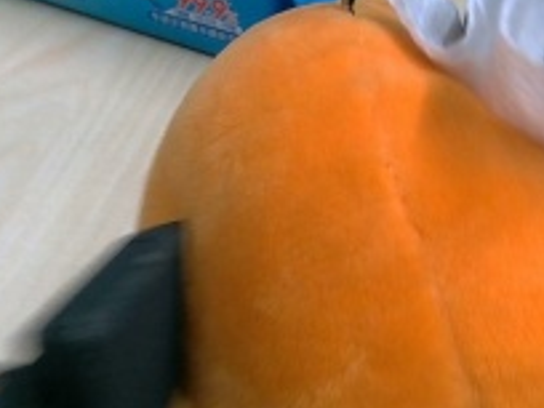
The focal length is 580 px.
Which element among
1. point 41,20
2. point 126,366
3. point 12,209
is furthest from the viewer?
point 41,20

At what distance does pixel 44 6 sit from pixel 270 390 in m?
0.237

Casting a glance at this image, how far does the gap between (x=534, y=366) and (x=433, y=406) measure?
0.55 inches

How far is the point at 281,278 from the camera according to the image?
0.080 meters

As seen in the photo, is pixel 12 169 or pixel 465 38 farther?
pixel 12 169

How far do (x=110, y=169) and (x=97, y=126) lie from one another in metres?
0.022

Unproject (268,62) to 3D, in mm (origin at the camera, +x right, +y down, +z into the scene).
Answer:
(0, -22, 94)

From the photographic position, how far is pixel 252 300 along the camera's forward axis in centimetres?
8.1

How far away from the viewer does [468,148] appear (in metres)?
0.080

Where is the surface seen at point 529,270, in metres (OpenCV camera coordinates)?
(0.035, 0.009, 0.074)

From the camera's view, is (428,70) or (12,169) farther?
(12,169)

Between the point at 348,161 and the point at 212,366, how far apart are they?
0.034 metres

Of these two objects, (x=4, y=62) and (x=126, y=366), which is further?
(x=4, y=62)

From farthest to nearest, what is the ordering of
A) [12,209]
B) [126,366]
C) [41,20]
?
1. [41,20]
2. [12,209]
3. [126,366]

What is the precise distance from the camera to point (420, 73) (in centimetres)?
8.5

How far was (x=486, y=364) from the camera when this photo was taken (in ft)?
0.226

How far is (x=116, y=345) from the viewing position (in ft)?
0.217

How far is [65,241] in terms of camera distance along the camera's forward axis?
187mm

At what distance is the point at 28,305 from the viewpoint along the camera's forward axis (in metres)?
0.172

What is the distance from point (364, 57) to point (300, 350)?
0.043 meters

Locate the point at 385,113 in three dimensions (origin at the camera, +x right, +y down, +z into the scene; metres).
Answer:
(0.016, -0.013, 0.080)

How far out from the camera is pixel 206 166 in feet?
0.303

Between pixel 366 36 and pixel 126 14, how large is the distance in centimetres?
18.5
